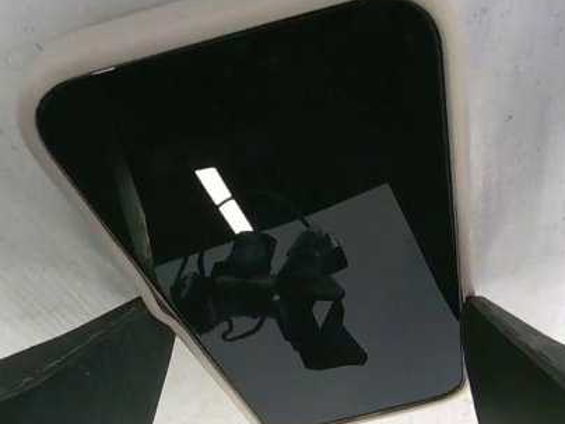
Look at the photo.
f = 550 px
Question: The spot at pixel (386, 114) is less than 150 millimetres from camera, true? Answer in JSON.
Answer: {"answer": true}

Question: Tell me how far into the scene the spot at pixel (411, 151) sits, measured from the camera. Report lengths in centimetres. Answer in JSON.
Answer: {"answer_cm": 10.8}

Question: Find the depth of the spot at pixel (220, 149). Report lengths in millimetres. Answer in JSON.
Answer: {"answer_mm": 106}

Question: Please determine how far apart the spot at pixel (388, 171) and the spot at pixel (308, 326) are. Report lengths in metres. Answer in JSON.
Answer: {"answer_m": 0.054}

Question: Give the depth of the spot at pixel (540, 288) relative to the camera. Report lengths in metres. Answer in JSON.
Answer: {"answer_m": 0.157}

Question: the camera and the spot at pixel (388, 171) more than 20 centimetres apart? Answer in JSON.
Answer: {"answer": false}

